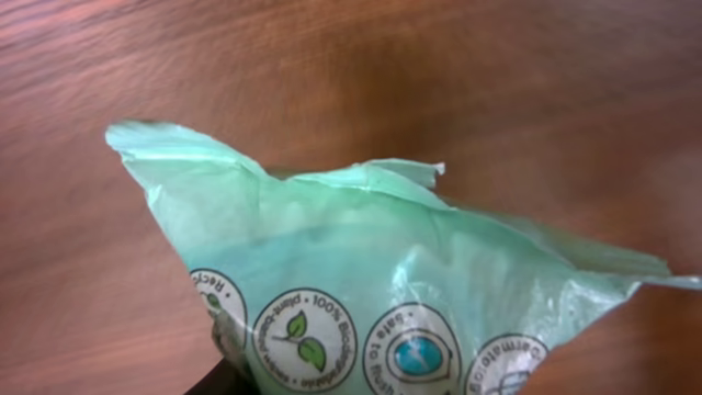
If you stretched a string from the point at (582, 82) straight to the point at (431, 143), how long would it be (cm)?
6.1
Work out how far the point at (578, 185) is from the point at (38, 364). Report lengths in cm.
28.4
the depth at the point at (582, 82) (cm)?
13.5
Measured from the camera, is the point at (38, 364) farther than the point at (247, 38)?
yes
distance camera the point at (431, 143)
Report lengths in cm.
14.2
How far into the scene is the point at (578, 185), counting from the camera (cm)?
15.7
